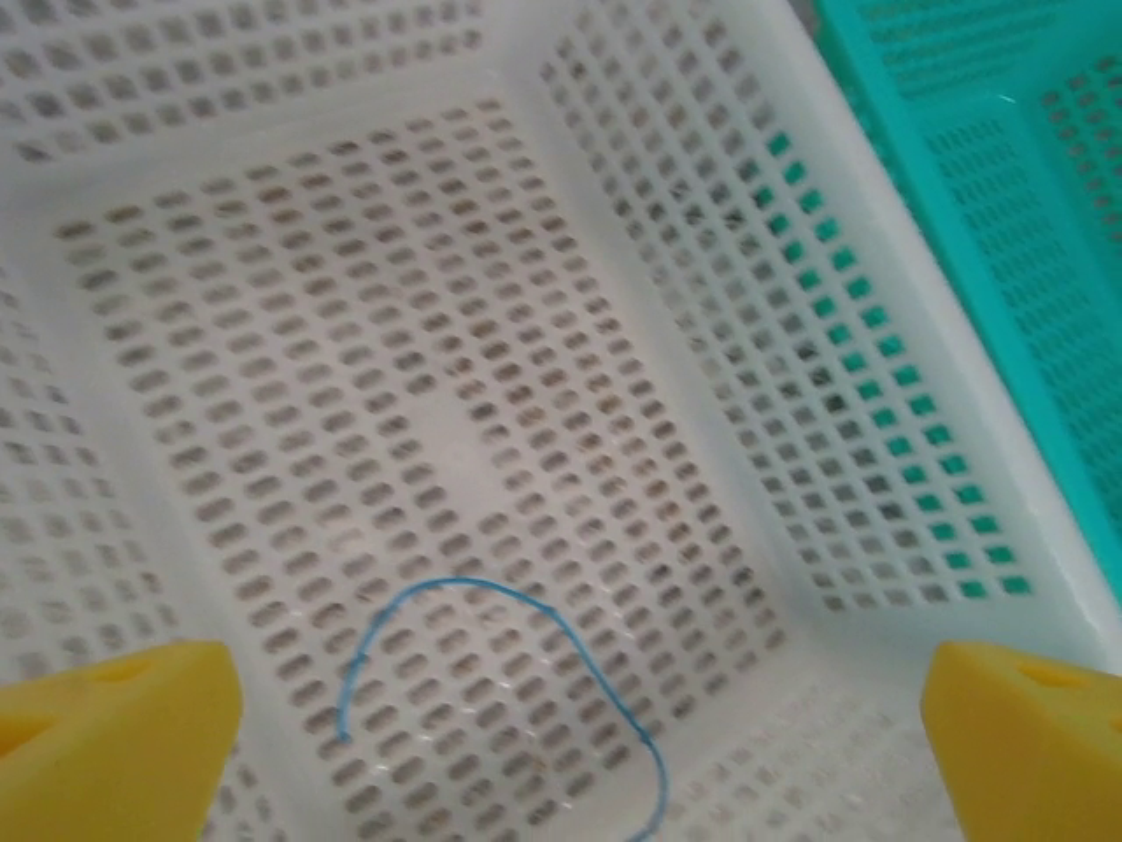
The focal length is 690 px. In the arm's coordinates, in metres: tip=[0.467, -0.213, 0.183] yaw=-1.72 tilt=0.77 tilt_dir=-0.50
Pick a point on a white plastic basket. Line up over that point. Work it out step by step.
White plastic basket: pixel (554, 299)
Going straight down, the gripper lands at: (439, 637)
Error right in the picture: about 0.038 m
Error up in the picture: about 0.128 m
Picture right, in the arm's axes = (cos(yaw), sin(yaw)) = (cos(-1.72), sin(-1.72)) = (-0.149, -0.989)
Picture up, in the arm's axes = (-sin(yaw), cos(yaw)) = (0.989, -0.149)
Move = error right * picture right + error up * picture up = 0.038 * (-0.149, -0.989) + 0.128 * (0.989, -0.149) = (0.121, -0.057) m
New position = tip + move = (0.467, -0.213) + (0.121, -0.057) = (0.588, -0.270) m
Length of the move = sqrt(0.121^2 + (-0.057)^2) = 0.134 m
Lined up before the move (within 0.02 m)? 0.134 >= 0.02, so no
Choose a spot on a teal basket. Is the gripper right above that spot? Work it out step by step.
Teal basket: pixel (987, 100)
Going straight down, the gripper lands at: (439, 637)
Error right in the picture: about 0.288 m
Error up in the picture: about 0.282 m
Picture right, in the arm's axes = (cos(yaw), sin(yaw)) = (cos(-1.72), sin(-1.72)) = (-0.149, -0.989)
Picture up, in the arm's axes = (-sin(yaw), cos(yaw)) = (0.989, -0.149)
Move = error right * picture right + error up * picture up = 0.288 * (-0.149, -0.989) + 0.282 * (0.989, -0.149) = (0.236, -0.327) m
New position = tip + move = (0.467, -0.213) + (0.236, -0.327) = (0.703, -0.540) m
Length of the move = sqrt(0.236^2 + (-0.327)^2) = 0.403 m
Lined up (within 0.02 m)? 0.403 >= 0.02, so no
